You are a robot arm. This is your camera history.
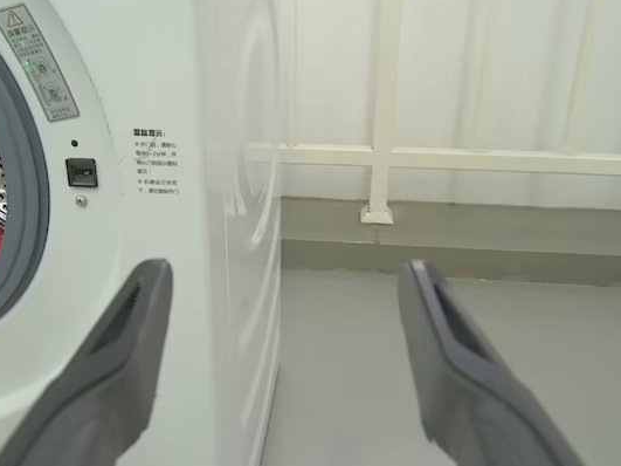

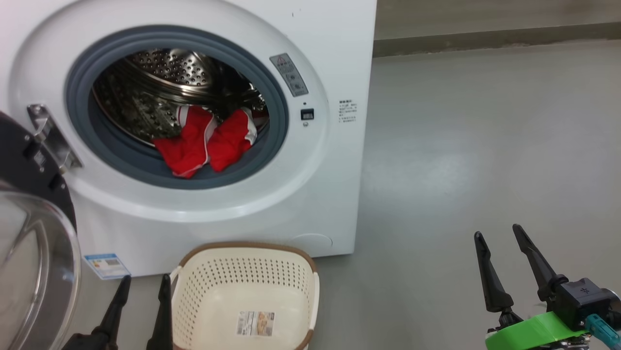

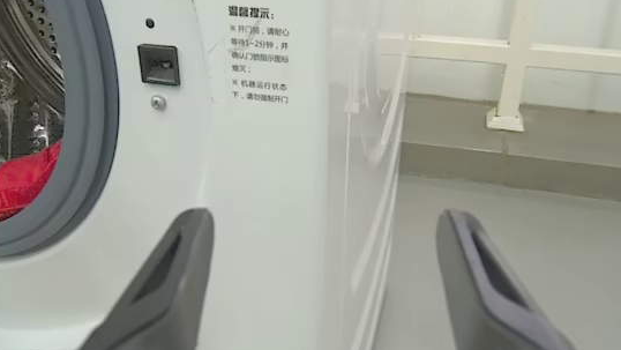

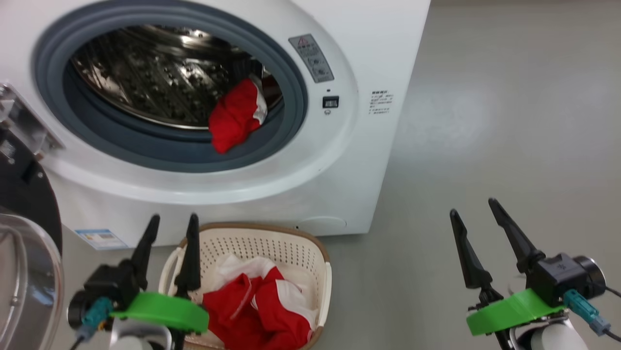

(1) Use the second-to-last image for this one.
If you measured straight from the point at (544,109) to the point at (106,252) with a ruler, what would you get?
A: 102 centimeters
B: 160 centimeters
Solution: A
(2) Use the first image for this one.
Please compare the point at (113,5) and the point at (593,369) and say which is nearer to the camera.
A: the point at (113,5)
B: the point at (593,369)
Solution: A
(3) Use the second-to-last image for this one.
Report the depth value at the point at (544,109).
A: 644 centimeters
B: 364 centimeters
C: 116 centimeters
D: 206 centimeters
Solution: C
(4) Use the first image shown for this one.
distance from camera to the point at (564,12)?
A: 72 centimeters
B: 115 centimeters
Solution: B
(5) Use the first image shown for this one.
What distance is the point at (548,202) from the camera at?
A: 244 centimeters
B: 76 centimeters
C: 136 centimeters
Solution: C
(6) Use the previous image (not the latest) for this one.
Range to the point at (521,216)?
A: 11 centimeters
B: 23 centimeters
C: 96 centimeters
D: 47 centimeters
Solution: C
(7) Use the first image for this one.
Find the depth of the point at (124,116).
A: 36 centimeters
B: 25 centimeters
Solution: A
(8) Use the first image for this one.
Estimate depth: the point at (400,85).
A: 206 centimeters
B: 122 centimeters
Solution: B
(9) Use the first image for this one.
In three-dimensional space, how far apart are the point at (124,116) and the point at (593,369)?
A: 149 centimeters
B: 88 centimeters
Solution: B
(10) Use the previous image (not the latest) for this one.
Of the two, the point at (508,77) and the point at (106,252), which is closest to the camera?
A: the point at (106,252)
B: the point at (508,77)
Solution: A
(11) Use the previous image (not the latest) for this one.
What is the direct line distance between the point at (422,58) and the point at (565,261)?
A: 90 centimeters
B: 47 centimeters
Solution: B
